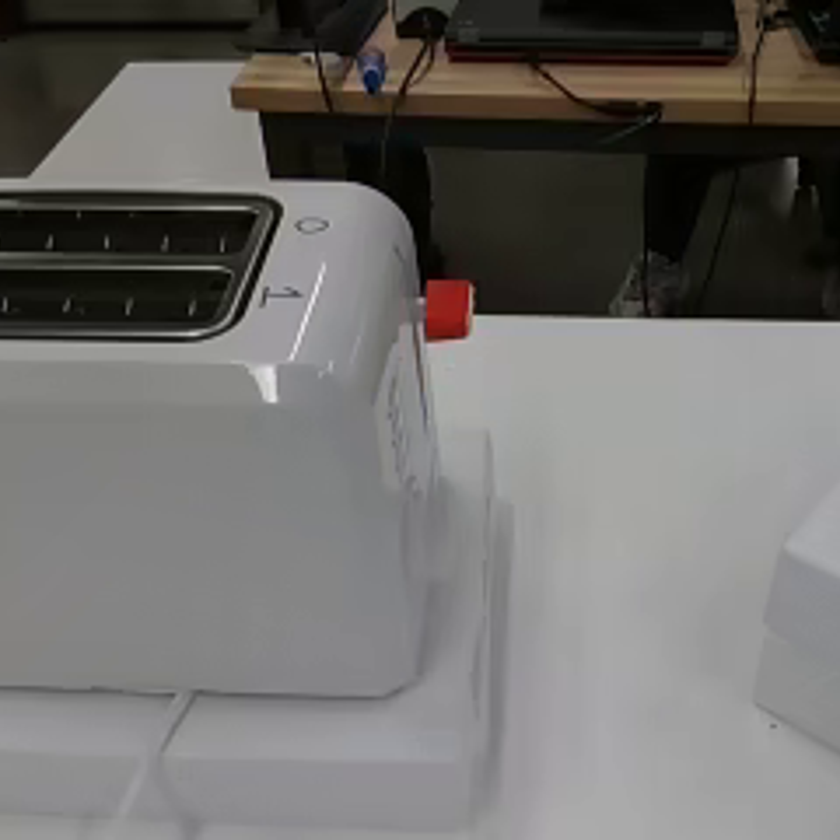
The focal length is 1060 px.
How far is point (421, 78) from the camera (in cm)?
129.7
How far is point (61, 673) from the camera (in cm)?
47.2
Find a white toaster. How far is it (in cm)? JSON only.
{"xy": [166, 425], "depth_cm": 38.1}
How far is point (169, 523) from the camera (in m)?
0.41
